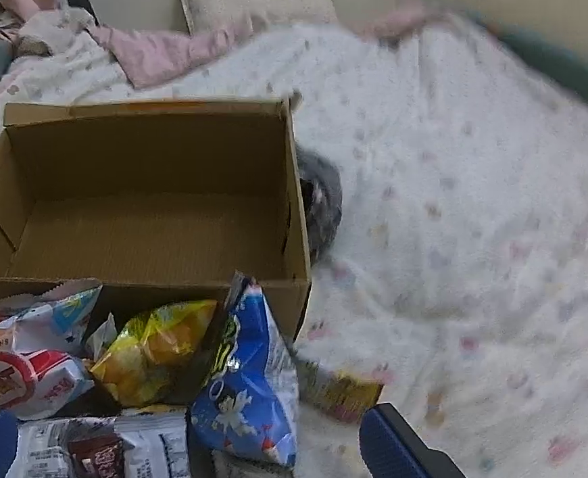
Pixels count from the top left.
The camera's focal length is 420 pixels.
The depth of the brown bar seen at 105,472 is 7 inches.
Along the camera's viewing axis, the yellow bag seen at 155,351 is 9 inches out.
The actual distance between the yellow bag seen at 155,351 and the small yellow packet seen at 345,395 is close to 5 inches.
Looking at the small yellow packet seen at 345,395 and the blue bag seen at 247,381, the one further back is the small yellow packet.
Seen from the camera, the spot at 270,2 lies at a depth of 59 inches.
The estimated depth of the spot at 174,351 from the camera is 9 inches.
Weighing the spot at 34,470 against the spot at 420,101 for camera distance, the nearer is the spot at 34,470.
